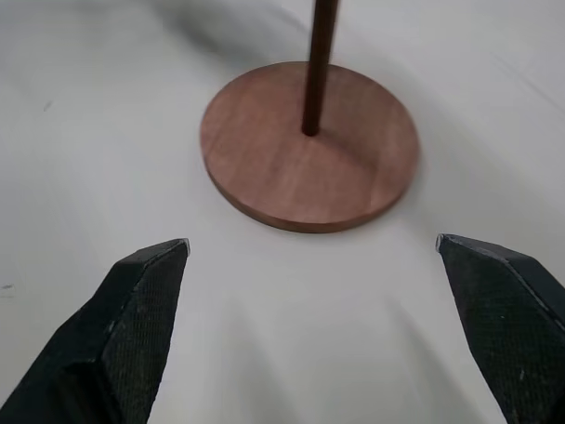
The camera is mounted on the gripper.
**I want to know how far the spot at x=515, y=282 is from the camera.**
7.1 cm

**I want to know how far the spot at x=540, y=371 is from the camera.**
6.4 cm

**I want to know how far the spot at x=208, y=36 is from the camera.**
30.4 cm

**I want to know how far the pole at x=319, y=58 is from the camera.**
18.9 cm

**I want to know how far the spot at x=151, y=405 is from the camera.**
7.5 cm

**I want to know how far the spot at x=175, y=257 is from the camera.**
9.2 cm

